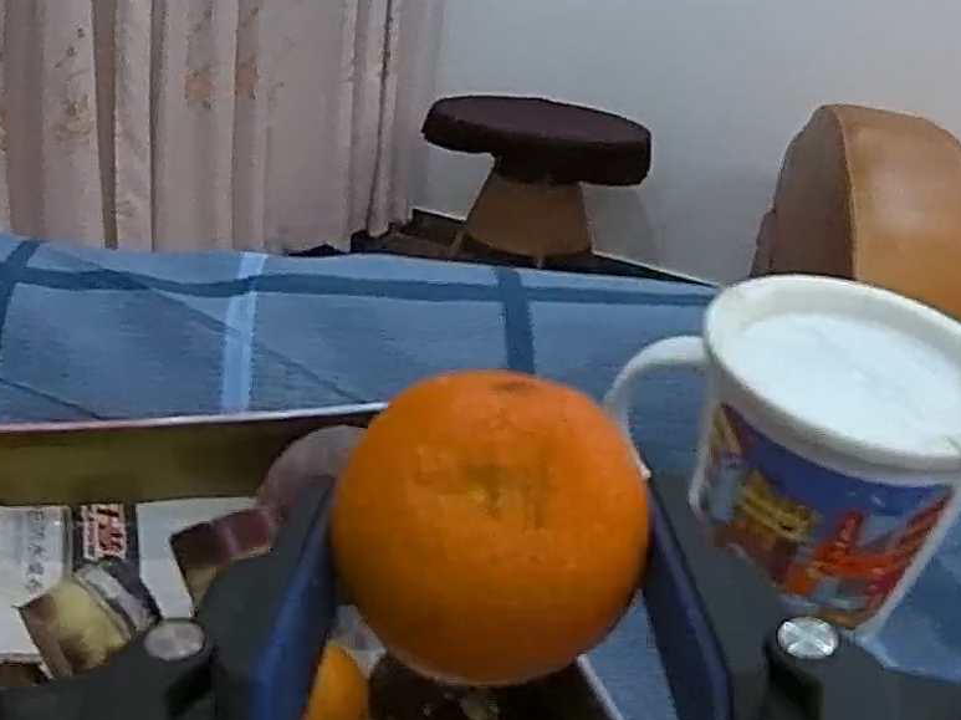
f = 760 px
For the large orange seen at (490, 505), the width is 43 millimetres.
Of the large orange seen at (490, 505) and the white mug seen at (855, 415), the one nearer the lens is the large orange.
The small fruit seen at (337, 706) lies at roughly 152 millimetres from the camera.
